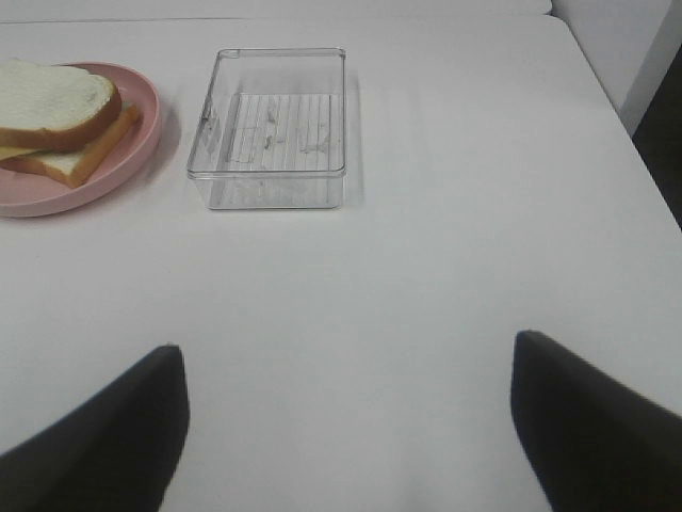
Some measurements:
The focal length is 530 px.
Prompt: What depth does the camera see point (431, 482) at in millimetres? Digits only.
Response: 331

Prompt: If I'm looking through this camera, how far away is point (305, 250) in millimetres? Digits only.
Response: 450

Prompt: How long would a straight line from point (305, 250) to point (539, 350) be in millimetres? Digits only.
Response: 351

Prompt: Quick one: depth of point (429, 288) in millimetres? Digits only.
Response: 423

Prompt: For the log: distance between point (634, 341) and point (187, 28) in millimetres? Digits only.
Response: 604

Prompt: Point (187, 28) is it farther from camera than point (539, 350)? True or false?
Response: True.

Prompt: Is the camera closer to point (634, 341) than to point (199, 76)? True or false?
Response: True.

